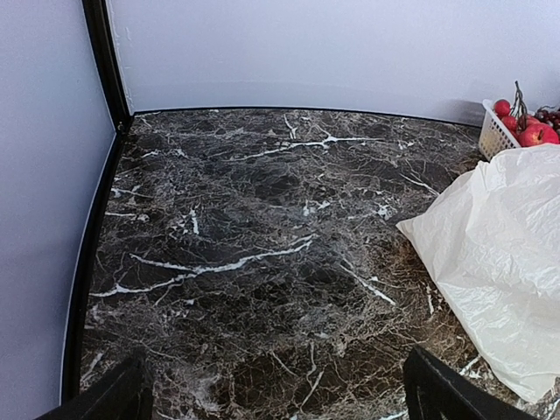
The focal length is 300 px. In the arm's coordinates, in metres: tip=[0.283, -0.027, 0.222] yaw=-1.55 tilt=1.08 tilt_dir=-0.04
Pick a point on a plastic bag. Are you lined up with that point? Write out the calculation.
Plastic bag: at (485, 241)
Spot straight below the gripper: (254, 396)
Offset right in the picture ≈ 0.224 m
Offset up in the picture ≈ 0.115 m
Picture right, in the arm's axes = (cos(yaw), sin(yaw)) = (cos(-1.55), sin(-1.55)) = (0.021, -1.000)
Picture up, in the arm's axes = (-sin(yaw), cos(yaw)) = (1.000, 0.021)
Move = offset right * picture right + offset up * picture up = 0.224 * (0.021, -1.000) + 0.115 * (1.000, 0.021) = (0.120, -0.222) m
Target = tip + move = (0.283, -0.027) + (0.120, -0.222) = (0.403, -0.249) m
Distance to move = sqrt(0.120^2 + (-0.222)^2) = 0.252 m
Lined up (within 0.02 m)? 0.252 >= 0.02, so no
